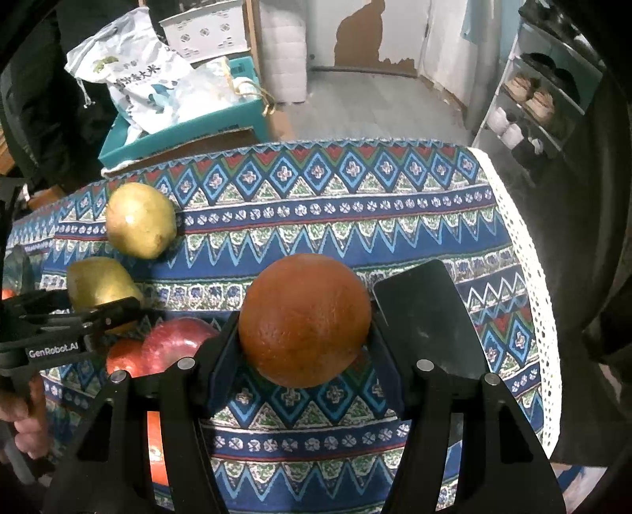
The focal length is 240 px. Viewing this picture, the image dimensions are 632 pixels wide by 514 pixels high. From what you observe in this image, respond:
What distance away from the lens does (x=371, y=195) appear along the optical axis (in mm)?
235

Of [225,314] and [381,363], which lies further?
[225,314]

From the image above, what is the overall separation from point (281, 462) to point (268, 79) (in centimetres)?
114.7

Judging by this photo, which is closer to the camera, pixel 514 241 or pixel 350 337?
pixel 350 337

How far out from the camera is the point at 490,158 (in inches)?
28.87

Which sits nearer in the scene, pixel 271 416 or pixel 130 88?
pixel 271 416

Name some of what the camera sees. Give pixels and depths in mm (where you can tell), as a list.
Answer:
- apple (178,344): 131 mm
- teal box (182,131): 353 mm
- shoe rack (533,103)

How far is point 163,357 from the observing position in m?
0.125

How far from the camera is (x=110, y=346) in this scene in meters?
0.172

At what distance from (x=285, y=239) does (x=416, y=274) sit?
4.81 inches

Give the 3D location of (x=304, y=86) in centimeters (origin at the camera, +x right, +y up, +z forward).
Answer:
(-0.5, 74.0, 88.4)

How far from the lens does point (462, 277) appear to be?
7.51 inches

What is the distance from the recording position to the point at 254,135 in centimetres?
41.4

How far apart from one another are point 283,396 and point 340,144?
0.822 feet

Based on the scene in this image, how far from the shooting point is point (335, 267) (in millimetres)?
99

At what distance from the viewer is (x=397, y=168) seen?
0.237 m

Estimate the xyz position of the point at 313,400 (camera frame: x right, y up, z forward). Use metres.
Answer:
(0.006, -0.110, 0.163)

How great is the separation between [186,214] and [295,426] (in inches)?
8.81
